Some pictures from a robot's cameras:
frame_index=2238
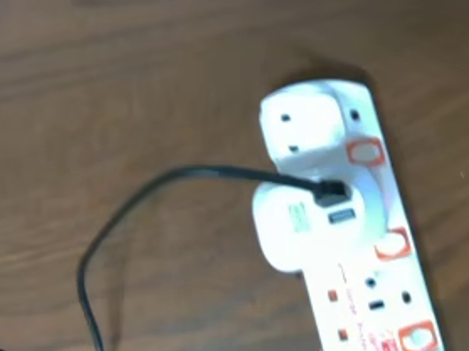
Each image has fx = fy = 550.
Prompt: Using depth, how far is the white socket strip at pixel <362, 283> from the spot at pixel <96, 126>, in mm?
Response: 207 millimeters

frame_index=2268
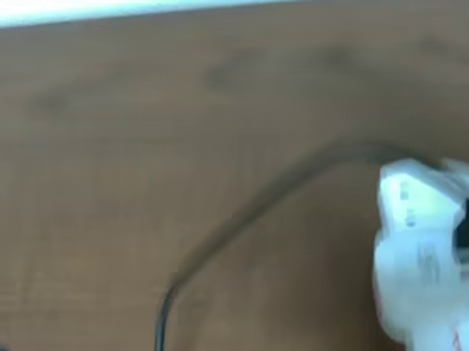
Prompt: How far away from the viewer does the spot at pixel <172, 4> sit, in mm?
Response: 495 millimeters

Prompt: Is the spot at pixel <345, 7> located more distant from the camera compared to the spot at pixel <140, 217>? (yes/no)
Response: Yes

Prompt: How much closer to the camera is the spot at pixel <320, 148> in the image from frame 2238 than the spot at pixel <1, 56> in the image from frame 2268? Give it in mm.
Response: 172 millimeters

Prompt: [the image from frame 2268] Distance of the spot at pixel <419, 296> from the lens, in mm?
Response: 250 millimeters

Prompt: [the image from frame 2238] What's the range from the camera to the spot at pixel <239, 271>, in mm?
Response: 345 millimeters

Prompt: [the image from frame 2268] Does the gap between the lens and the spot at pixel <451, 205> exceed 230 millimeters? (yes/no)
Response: Yes

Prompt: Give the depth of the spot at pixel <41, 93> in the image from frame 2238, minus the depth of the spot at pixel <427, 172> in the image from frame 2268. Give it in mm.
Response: 69 millimeters

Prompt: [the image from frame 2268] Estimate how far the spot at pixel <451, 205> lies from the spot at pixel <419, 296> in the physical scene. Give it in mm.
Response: 82 millimeters

